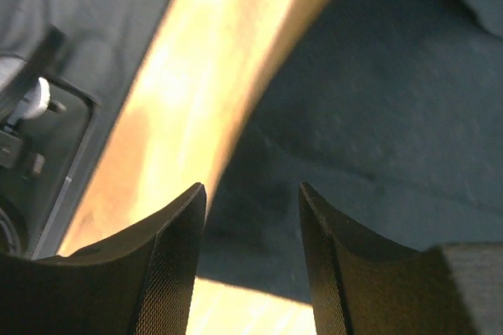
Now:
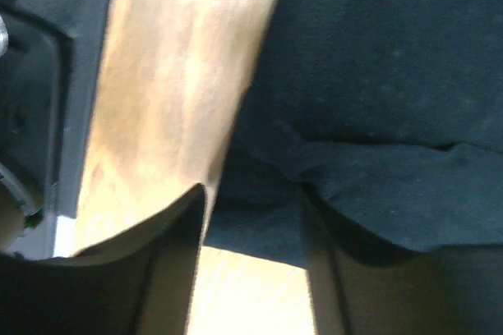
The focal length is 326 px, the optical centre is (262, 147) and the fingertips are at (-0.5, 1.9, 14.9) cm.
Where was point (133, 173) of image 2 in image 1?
[122, 218]
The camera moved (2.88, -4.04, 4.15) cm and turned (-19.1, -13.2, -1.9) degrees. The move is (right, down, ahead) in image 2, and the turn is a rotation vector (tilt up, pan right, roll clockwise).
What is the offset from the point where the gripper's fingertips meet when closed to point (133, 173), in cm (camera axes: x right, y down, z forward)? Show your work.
In image 1: (122, 218)
Lens distortion: small
Corrected for the turn = (122, 218) rotated by (19.1, 13.2, 1.9) degrees = (206, 103)
Shift in x = 206 - 133 = 73 px
Pixels from centre = 206 - 262 = -56 px
Depth = (focal length × move right - pixels from centre × move ahead) / shift = (326 × 2.88 - (-56) × 4.15) / 73 = (938.88 - (-232.4)) / 73 = 1171.28 / 73 = 16.0 cm
Right of the camera = (x - centre x) × depth / focal length = (133 - 262) × 16.0 / 326 = -6.3 cm
Down from the camera = (y - centre y) × depth / focal length = (173 - 147) × 16.0 / 326 = 1.3 cm
From the fingertips = (right, down, depth) - fingertips = (-6.3, 1.3, 16.0) - (-0.5, 1.9, 14.9) = (-5.8, -0.6, 1.1) cm
Between the fingers? no
